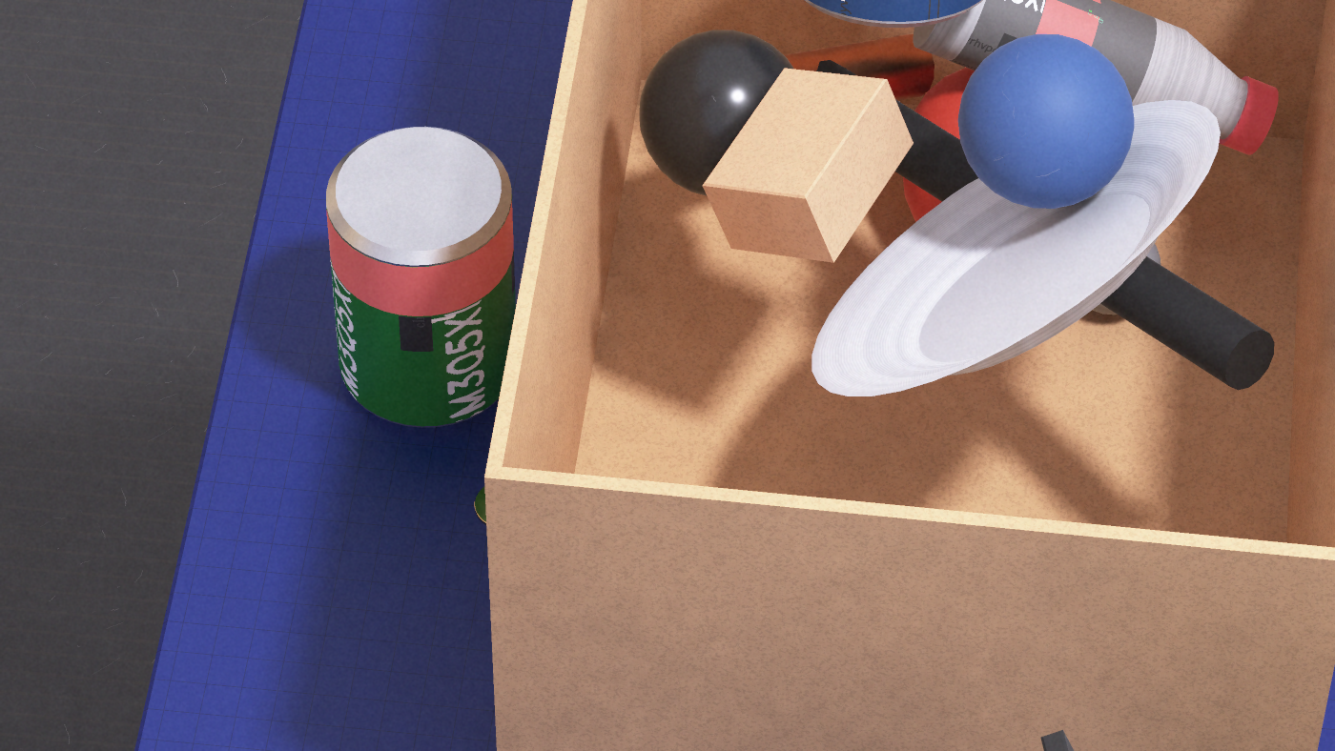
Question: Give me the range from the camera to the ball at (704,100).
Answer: ~176 cm.

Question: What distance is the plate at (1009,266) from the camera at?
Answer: ~172 cm.

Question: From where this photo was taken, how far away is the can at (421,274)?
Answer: ~178 cm.

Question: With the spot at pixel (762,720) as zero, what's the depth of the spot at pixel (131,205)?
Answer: ~111 cm.

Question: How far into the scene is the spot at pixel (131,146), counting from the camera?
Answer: ~279 cm.

